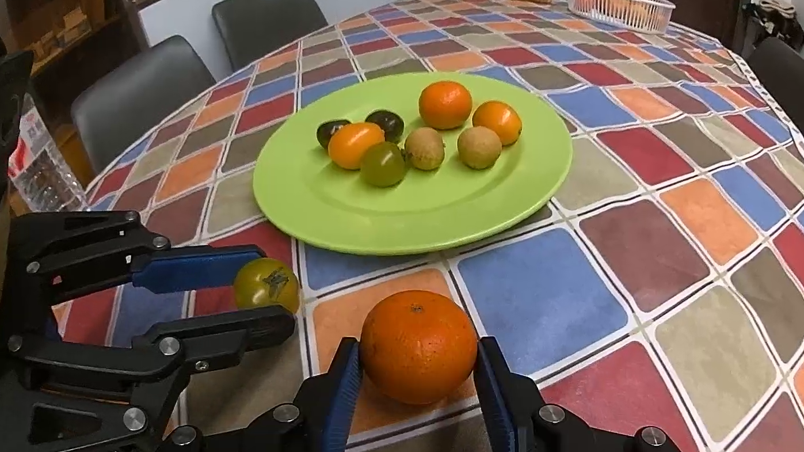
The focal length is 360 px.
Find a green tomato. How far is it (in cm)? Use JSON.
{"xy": [382, 161], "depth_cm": 20.5}
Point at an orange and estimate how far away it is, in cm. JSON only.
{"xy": [417, 348], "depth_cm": 10.2}
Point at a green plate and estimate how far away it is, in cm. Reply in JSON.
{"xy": [324, 205], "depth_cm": 20.4}
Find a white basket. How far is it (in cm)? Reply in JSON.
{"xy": [596, 0], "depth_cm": 53.9}
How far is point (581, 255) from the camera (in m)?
0.175
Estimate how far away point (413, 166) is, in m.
0.231
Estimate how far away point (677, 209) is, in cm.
19.0
